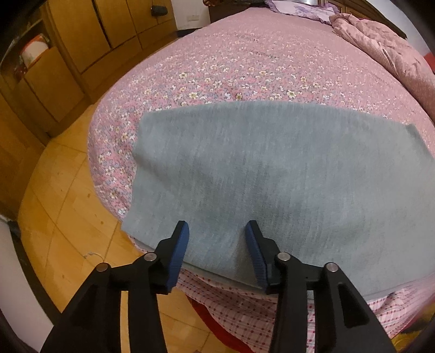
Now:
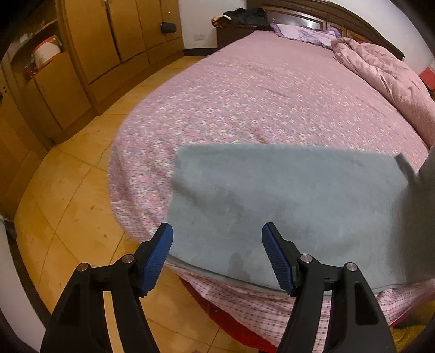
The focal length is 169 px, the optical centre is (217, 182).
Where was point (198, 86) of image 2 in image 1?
[176, 55]
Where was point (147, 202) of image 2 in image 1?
[114, 181]
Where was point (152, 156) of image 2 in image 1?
[118, 130]
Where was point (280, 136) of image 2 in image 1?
[262, 94]
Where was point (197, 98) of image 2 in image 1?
[171, 66]
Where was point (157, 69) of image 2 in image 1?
[150, 52]
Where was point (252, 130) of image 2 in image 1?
[228, 89]
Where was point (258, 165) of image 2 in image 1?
[231, 125]
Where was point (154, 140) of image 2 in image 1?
[122, 113]
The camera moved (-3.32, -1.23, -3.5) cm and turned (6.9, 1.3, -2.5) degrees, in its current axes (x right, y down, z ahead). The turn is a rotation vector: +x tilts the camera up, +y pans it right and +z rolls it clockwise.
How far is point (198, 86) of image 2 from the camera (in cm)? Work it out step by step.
In image 1: (176, 55)
Lens distortion: too large to triangulate
Estimated depth ≈ 29.0 cm
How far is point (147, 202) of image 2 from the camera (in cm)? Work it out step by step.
In image 1: (114, 181)
Lens distortion: too large to triangulate
Estimated depth ≈ 19.9 cm
